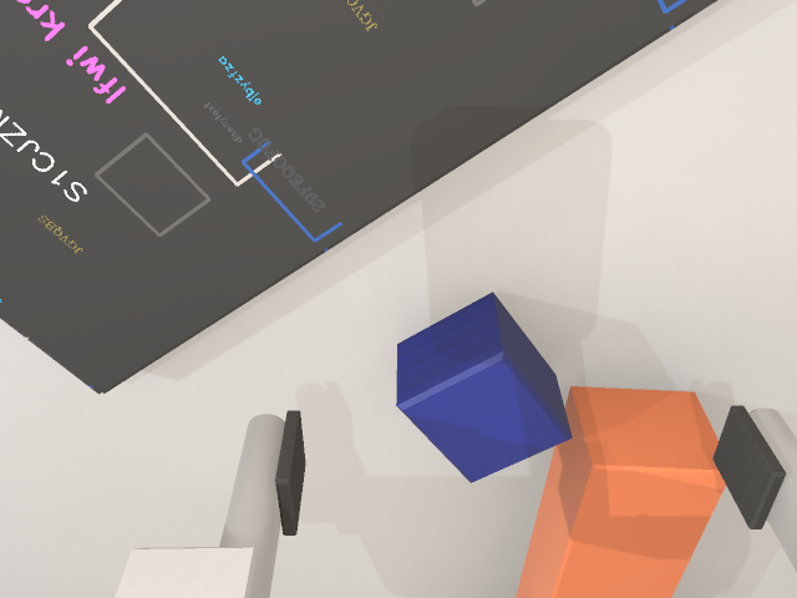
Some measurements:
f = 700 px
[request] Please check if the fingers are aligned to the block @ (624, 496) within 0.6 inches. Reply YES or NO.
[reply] NO
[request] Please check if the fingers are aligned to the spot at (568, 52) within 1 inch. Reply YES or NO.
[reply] NO
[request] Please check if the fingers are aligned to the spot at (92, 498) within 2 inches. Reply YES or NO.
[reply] NO
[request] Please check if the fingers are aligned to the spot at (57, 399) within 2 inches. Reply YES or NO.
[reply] NO
